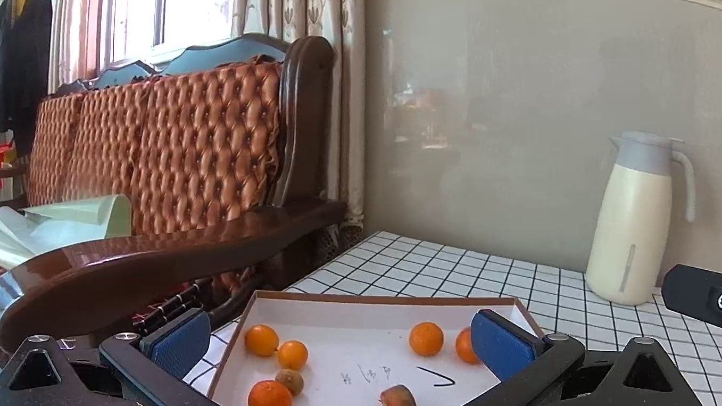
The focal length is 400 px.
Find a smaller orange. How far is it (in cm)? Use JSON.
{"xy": [426, 337], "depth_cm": 42.1}
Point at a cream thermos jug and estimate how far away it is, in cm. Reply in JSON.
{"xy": [630, 239], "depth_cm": 49.6}
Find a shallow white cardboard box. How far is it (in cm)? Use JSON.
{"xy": [355, 337], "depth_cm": 46.3}
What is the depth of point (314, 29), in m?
0.79
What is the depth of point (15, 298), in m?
0.29
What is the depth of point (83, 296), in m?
0.35
